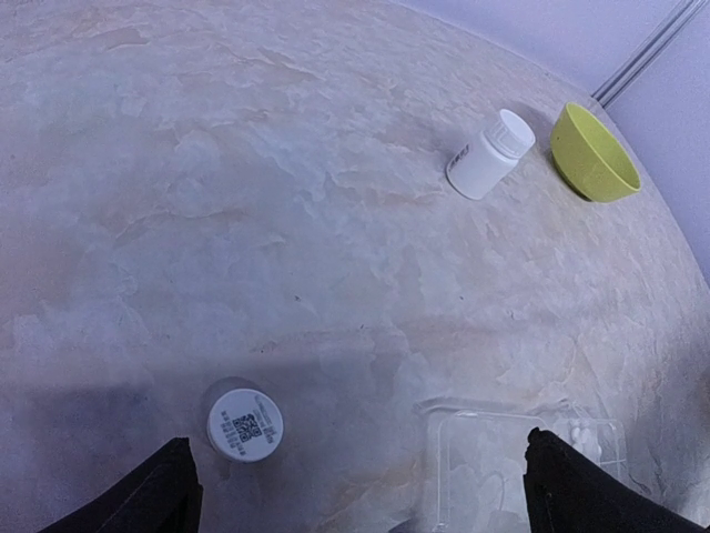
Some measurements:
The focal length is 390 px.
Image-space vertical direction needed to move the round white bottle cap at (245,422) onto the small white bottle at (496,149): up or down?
up
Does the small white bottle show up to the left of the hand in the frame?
no
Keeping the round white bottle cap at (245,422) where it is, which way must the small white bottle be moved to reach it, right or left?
left
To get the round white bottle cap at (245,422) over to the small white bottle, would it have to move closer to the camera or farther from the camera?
farther
